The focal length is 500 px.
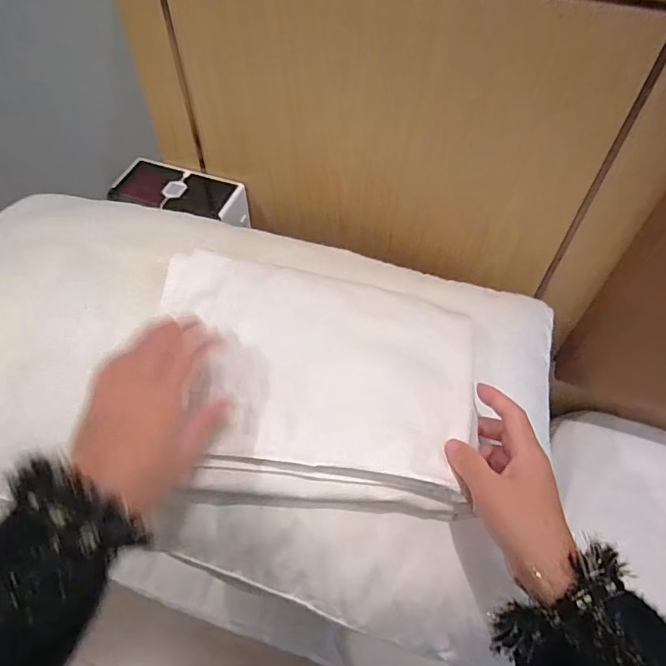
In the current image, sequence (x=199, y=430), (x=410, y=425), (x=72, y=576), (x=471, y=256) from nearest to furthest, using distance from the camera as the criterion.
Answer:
(x=72, y=576)
(x=199, y=430)
(x=410, y=425)
(x=471, y=256)

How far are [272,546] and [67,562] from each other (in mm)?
156

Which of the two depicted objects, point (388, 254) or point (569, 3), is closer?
point (569, 3)

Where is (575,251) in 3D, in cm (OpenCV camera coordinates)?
(28.5, -9.5, 58.1)

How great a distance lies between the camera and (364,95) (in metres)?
0.52

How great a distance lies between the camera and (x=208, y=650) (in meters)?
1.02

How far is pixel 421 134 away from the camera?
1.744ft

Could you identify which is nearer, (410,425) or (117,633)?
(410,425)

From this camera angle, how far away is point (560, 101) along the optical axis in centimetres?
46.5

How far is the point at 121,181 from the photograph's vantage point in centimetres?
65.5

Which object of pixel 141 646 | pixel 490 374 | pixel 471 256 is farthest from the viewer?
pixel 141 646

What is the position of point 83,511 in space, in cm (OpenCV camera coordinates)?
(-13.4, 9.6, 26.7)

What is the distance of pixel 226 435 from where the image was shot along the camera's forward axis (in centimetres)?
36.5

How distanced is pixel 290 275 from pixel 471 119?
0.25 meters

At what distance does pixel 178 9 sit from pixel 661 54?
45.5 centimetres

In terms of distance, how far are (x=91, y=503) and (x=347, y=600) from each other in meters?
0.20

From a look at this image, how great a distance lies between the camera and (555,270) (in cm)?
61.2

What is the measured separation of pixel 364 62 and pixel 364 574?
0.47 meters

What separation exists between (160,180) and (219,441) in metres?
0.43

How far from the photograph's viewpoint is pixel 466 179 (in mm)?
560

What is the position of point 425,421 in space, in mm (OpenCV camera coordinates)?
(71, 67, 379)

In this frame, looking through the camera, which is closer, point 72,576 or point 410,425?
point 72,576

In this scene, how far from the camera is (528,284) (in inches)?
25.24
